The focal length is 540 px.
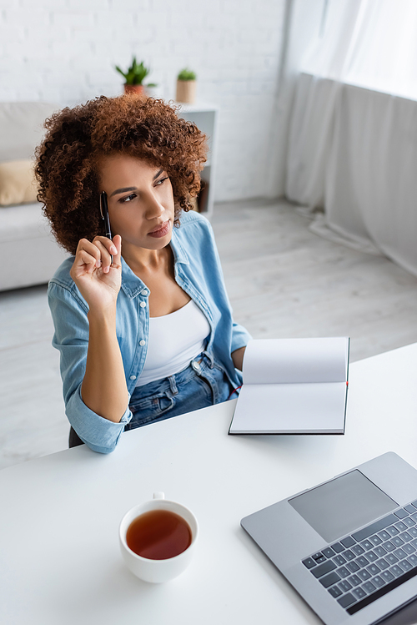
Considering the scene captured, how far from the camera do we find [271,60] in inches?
143

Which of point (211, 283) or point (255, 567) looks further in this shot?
point (211, 283)

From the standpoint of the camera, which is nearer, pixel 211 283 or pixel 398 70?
pixel 211 283

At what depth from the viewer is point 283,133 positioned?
3916mm

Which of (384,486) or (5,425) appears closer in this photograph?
(384,486)

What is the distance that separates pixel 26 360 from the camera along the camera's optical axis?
216 cm

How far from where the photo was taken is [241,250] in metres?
3.20

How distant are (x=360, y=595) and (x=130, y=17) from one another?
3.19 m

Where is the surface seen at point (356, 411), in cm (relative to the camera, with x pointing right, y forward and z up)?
(26, 95, -18)

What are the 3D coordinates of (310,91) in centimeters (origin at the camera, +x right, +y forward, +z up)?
(68, 357, 147)

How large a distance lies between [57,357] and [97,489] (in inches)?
58.5

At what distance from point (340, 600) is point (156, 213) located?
679 mm

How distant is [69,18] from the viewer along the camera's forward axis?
2.89 metres

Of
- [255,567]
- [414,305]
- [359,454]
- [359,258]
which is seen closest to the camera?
[255,567]

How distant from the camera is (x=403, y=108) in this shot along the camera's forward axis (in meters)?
2.95

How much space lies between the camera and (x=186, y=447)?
0.86 m

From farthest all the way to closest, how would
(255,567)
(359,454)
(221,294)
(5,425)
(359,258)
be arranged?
(359,258)
(5,425)
(221,294)
(359,454)
(255,567)

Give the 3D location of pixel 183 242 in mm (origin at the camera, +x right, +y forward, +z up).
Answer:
(-59, 1240, 161)

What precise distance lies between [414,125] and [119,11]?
1747 mm

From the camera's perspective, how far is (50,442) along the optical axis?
5.85ft

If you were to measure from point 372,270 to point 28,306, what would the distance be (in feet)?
6.11

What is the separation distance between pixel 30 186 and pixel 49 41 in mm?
953

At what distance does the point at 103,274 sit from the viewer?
0.91m
